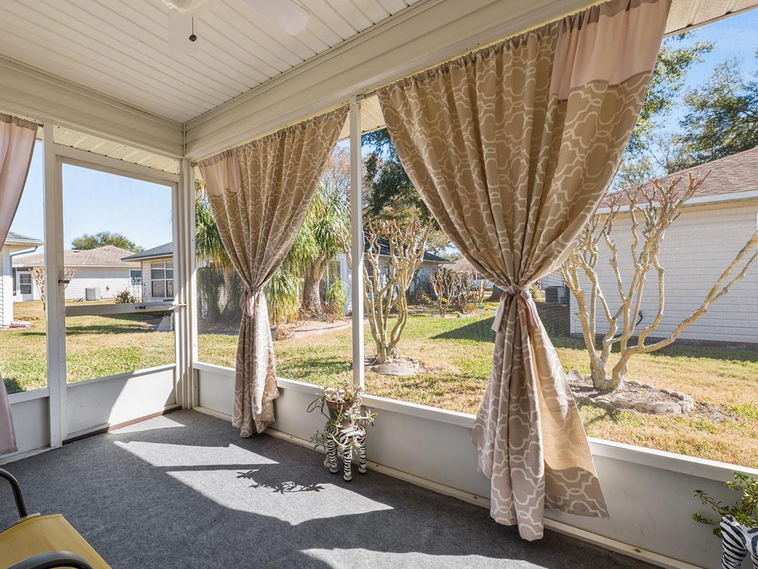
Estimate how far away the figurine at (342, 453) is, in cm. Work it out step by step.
Opposite edges: (348, 428), (347, 481)
Real size ≈ 31.2 cm
Size in pixels = √((348 − 347)² + (481 − 428)²) = 53 px
Focal length ≈ 350 px
Depth = focal length × real size ÷ size in pixels = 350 × 31.2 ÷ 53 = 206.0 cm
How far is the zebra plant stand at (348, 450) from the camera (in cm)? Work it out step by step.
Opposite edges: (349, 426), (349, 481)
Real size ≈ 32.0 cm
Size in pixels = 481 − 426 = 55 px
Depth = focal length × real size ÷ size in pixels = 350 × 32.0 ÷ 55 = 203.6 cm
